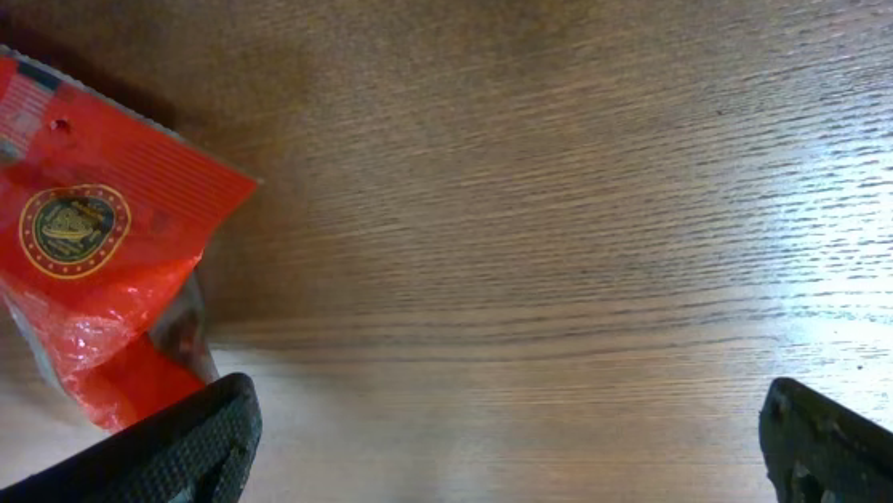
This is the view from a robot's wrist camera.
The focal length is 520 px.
How far to go forward till I'm level with the red snack packet? Use a full sentence.
Answer: Ignoring sideways offset, the red snack packet is ahead of the fingertips along the approach axis by 72 millimeters.
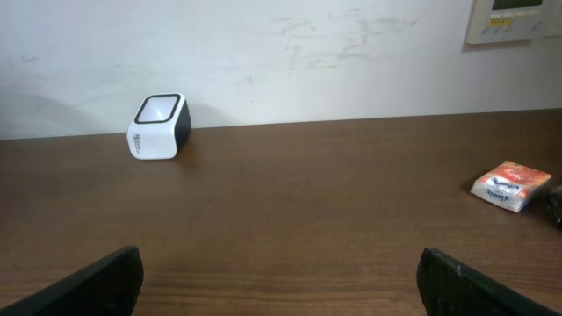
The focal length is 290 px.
How far to go forward till I'm level with the snack bag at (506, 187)? Use a full sentence.
Answer: Ignoring sideways offset, the snack bag is ahead of the fingertips along the approach axis by 225 millimeters.
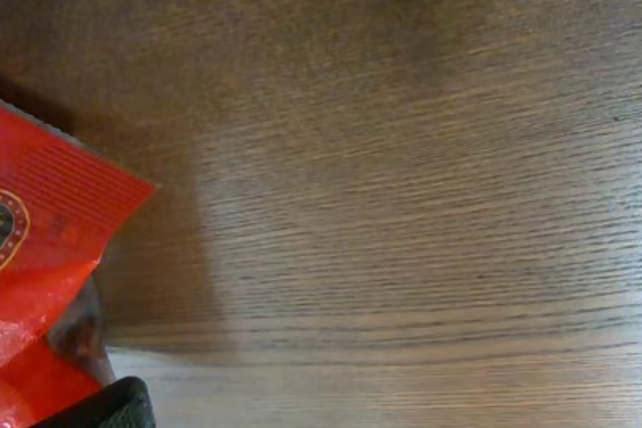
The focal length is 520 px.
How far to go forward till I'm level with the red snack packet? Use a full sentence.
Answer: Ignoring sideways offset, the red snack packet is ahead of the fingertips along the approach axis by 62 millimeters.
